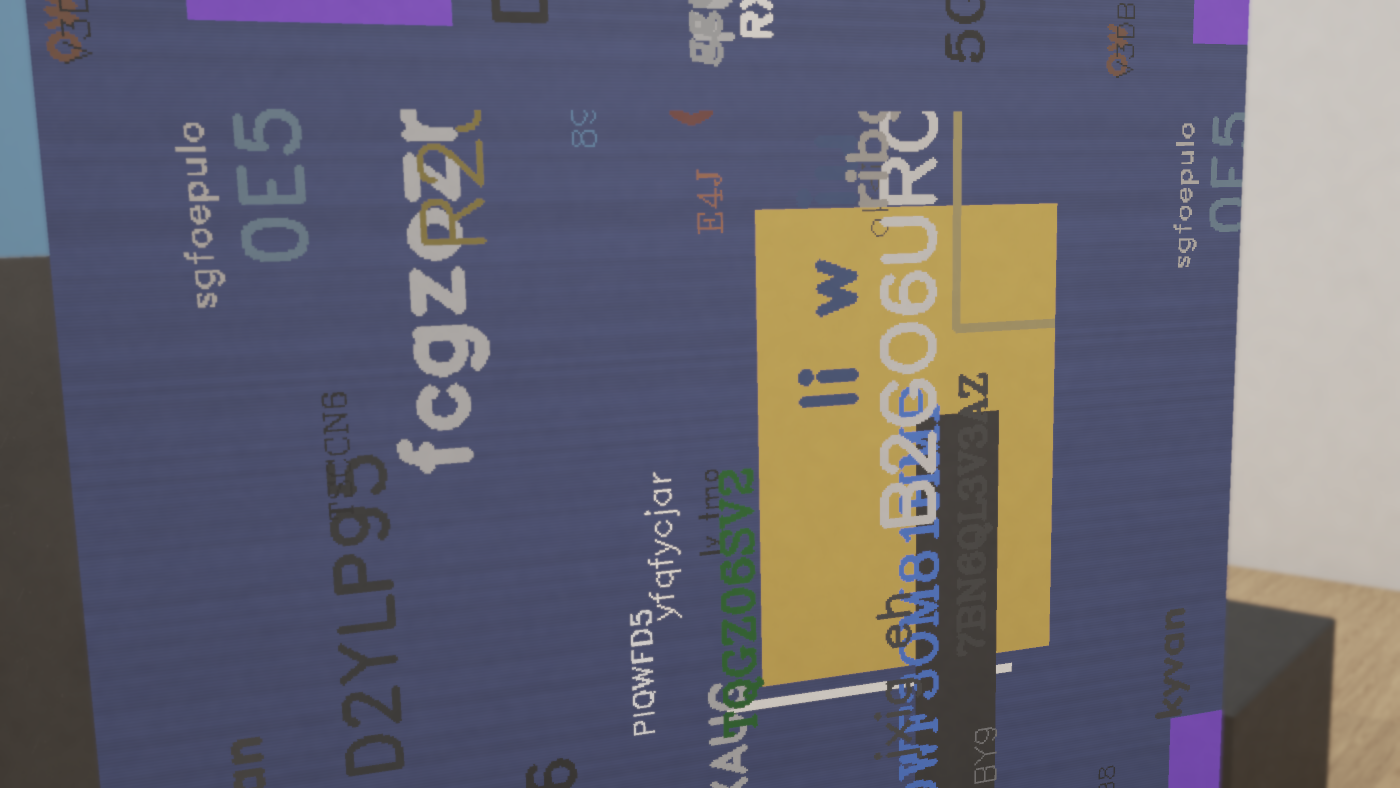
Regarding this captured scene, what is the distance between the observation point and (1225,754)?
1.45m

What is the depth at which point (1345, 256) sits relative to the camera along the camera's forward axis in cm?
278.3

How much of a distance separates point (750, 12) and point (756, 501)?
8.6cm

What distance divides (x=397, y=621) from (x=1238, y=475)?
3.09m

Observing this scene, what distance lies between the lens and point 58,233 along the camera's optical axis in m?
0.19

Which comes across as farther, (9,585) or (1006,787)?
(9,585)

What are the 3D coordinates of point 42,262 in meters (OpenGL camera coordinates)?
(-0.298, 0.060, -0.567)

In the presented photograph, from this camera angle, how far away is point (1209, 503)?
25.9 cm

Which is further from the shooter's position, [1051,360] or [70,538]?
[70,538]

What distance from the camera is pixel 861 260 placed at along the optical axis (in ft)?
0.75

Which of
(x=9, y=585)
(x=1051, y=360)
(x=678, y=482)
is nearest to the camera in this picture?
(x=678, y=482)

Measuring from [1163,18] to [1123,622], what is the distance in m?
0.12

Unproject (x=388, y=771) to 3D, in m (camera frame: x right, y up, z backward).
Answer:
(-0.053, -0.064, -0.213)

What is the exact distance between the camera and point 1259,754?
4.996 ft

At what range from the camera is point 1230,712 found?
4.721 ft

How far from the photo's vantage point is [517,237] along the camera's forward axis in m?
0.21

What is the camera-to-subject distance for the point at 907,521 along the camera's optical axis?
23.8 cm

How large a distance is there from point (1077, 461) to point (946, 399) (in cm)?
3.3

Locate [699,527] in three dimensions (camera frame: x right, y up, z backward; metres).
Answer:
(0.000, -0.024, -0.225)

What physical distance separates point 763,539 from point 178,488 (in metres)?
0.10

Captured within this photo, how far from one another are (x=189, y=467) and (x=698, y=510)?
85mm

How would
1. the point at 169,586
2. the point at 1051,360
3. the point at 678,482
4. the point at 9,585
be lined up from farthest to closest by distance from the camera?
the point at 9,585
the point at 1051,360
the point at 678,482
the point at 169,586

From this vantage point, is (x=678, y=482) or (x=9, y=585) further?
(x=9, y=585)
